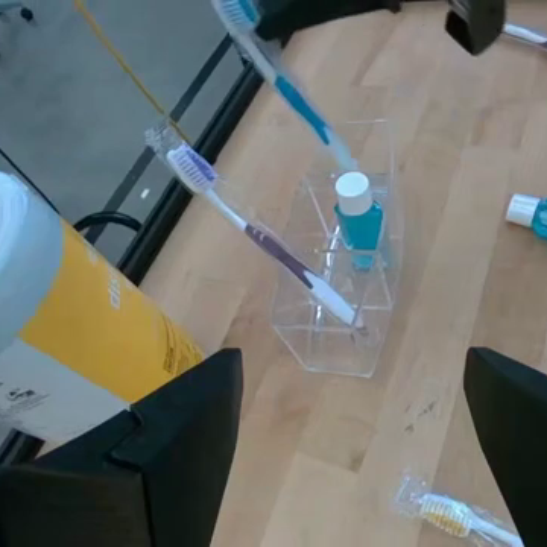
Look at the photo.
Which of the purple-handled toothbrush near 257,234 or the upright teal tube near 357,228 would a right-to-left scan of the image pass over first?
the upright teal tube
Turn this picture upside down. Is the upright teal tube near 357,228 then on the right or left of the purple-handled toothbrush near 257,234?
left
